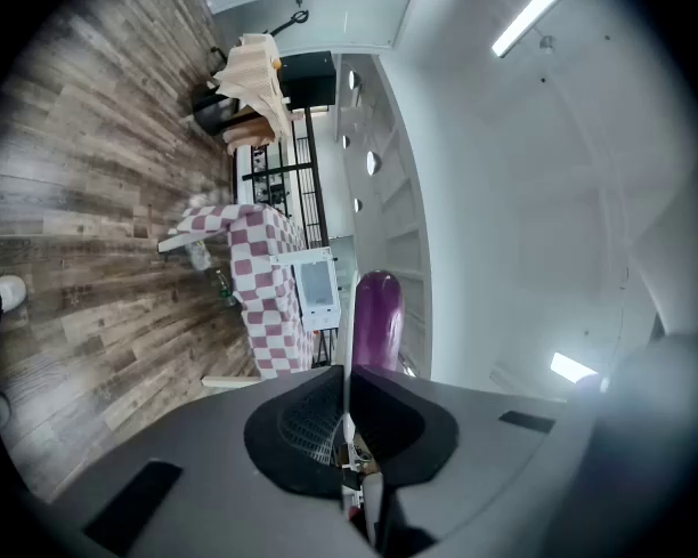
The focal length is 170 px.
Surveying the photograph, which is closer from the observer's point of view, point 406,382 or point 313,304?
point 406,382

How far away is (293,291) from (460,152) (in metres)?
2.736

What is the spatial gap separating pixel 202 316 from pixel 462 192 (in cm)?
305.2

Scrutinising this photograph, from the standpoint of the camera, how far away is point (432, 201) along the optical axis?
6.145 feet

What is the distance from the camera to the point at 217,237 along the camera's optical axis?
1.266 m

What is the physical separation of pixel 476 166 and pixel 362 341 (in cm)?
299.1

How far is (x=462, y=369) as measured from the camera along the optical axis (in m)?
2.280

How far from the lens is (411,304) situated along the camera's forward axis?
506.9 cm

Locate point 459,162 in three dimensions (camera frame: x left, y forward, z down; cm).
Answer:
(-149.0, 184.2, -156.9)

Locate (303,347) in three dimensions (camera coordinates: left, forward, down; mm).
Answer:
(271, 977, 415)

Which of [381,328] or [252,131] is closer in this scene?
[381,328]

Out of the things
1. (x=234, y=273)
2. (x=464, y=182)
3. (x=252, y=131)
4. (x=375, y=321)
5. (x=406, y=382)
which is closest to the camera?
(x=406, y=382)

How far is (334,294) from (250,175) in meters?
1.730

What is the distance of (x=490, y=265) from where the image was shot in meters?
2.082

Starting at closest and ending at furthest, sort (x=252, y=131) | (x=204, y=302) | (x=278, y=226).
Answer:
(x=278, y=226), (x=204, y=302), (x=252, y=131)

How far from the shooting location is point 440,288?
2.026 m

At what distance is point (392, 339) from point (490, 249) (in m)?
2.805

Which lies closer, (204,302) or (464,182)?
(204,302)

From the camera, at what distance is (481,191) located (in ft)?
6.304

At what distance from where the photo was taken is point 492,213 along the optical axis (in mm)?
1981

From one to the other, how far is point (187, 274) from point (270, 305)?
74.3cm

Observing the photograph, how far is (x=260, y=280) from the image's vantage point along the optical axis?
2.349 ft

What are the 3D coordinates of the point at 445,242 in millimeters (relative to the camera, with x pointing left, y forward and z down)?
(-1193, 1957, -453)
